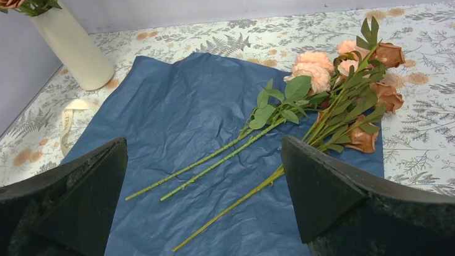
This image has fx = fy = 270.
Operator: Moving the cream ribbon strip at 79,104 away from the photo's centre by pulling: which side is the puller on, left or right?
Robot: left
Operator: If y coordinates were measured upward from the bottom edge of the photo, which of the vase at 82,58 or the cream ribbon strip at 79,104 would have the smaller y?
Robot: the cream ribbon strip
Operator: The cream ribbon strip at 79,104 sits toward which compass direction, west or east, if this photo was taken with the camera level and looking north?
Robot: west
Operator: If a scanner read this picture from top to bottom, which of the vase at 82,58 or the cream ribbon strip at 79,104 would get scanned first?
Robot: the vase
